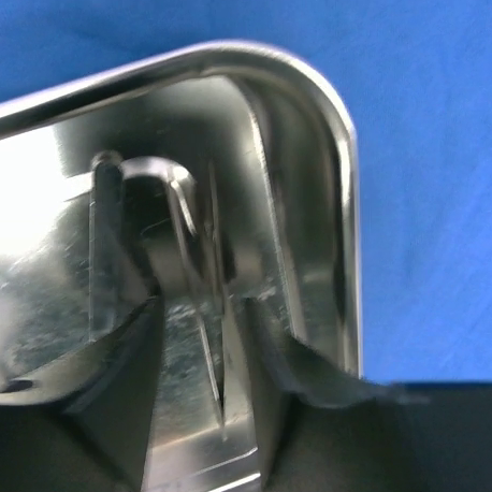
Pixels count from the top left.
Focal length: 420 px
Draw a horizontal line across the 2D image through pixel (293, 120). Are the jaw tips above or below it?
below
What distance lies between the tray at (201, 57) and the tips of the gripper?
8cm
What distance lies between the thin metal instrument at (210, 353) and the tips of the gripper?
3cm
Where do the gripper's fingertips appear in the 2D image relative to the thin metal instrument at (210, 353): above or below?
above
